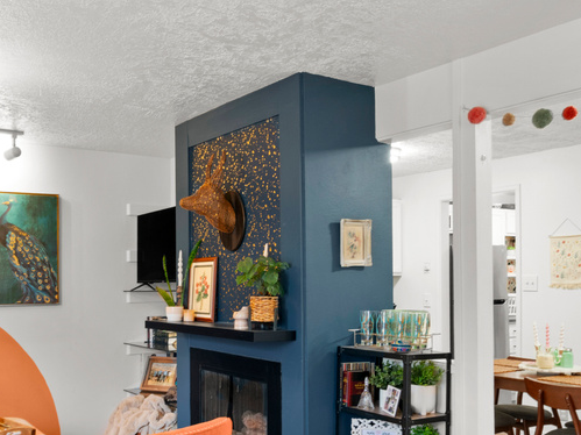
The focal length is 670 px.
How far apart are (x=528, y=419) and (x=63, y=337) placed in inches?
138

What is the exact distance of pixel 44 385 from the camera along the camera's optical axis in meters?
5.19

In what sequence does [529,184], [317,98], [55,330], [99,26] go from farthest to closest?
1. [529,184]
2. [55,330]
3. [317,98]
4. [99,26]

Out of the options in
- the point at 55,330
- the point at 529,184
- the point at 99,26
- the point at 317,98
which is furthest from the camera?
the point at 529,184

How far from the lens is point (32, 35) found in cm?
309

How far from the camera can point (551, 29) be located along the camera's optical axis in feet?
10.7

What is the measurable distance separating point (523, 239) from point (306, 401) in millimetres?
3466

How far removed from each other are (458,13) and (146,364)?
3935 mm

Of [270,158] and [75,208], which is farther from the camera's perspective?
[75,208]

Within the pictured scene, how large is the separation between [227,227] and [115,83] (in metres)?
1.05

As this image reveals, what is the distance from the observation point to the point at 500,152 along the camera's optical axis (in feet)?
20.3

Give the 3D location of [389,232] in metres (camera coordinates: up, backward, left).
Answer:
(-0.10, -4.03, -0.56)

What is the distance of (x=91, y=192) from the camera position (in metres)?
5.63

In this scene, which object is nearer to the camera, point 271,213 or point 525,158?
point 271,213

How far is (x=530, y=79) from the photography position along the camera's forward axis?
3320 millimetres

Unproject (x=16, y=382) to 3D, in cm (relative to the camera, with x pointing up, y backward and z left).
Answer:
(-131, -506, 218)

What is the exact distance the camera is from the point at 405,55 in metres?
3.55

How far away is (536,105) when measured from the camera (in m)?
3.34

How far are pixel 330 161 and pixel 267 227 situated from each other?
20.1 inches

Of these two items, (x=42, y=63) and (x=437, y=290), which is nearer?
(x=42, y=63)

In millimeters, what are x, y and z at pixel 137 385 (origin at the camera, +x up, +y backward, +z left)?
(-1475, -5692, 1338)

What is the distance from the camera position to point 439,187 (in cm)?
671

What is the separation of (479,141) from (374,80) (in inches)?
28.8
